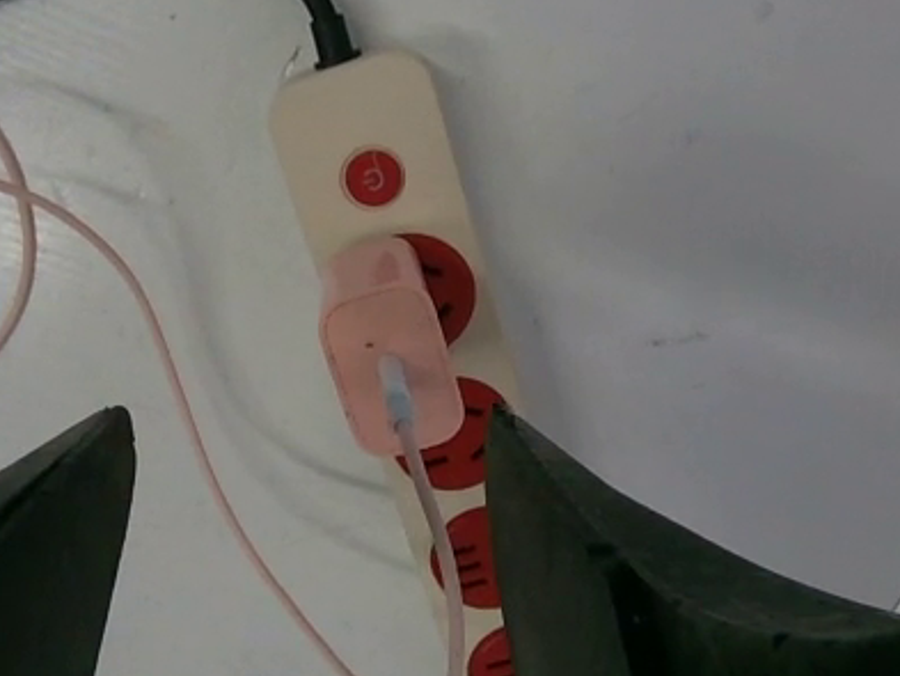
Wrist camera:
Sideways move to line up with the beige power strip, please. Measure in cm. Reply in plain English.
I'd say 1.1 cm right.
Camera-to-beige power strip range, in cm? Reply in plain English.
Somewhere near 24.0 cm.
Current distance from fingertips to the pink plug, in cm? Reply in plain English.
6.1 cm from the fingertips.
